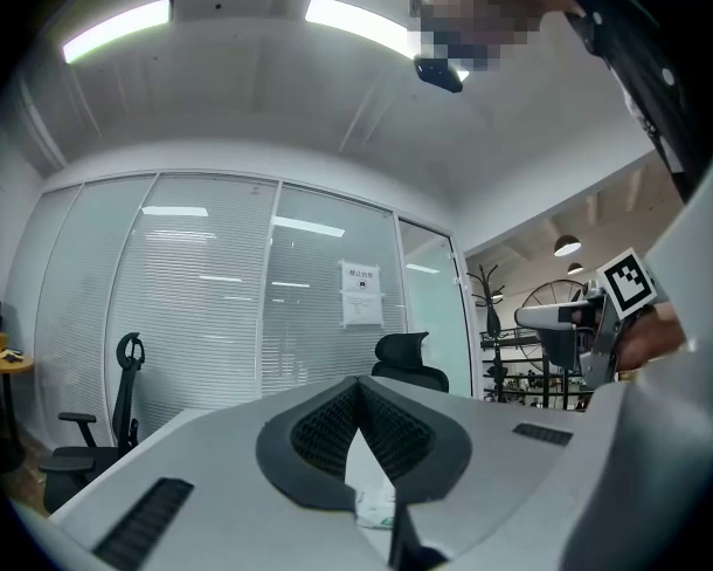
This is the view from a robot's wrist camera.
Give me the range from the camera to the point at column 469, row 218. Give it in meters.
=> I'd estimate 2.022m.
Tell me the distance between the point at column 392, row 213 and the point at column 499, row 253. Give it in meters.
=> Approximately 1.723m.
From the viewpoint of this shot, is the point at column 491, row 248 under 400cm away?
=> Yes.
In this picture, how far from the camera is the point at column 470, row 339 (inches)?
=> That's 68.0in.
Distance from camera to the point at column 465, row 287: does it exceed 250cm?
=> No.
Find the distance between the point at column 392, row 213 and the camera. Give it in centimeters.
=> Its depth is about 168.1cm.
